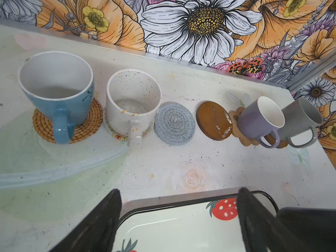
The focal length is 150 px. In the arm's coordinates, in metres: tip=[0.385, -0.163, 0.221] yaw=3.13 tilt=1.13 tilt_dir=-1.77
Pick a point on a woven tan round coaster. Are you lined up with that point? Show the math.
Woven tan round coaster: at (86, 131)
Going straight down, the gripper lands at: (133, 218)
Gap right in the image ≈ -0.105 m
Gap up in the image ≈ 0.127 m
Image right, in the arm's axes = (cos(yaw), sin(yaw)) = (cos(3.13), sin(3.13)) = (-1.000, 0.012)
Image up, in the arm's axes = (-sin(yaw), cos(yaw)) = (-0.012, -1.000)
Move = gap right * image right + gap up * image up = -0.105 * (-1.000, 0.012) + 0.127 * (-0.012, -1.000) = (0.103, -0.128) m
Target = tip + move = (0.385, -0.163) + (0.103, -0.128) = (0.488, -0.291) m
Distance to move = sqrt(0.103^2 + (-0.128)^2) = 0.164 m
Lined up (within 0.02 m)? 0.164 >= 0.02, so no
